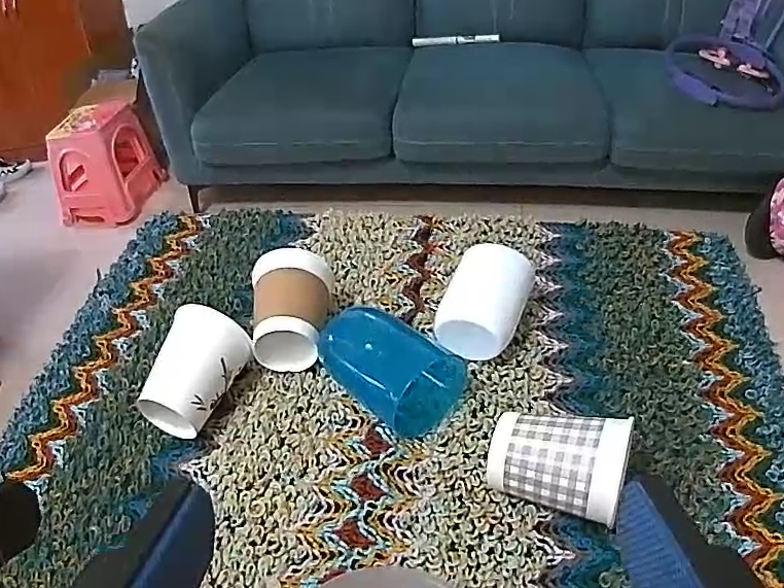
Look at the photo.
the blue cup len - 11.1 centimetres
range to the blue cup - 44.0 centimetres
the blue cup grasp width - 6.4 centimetres
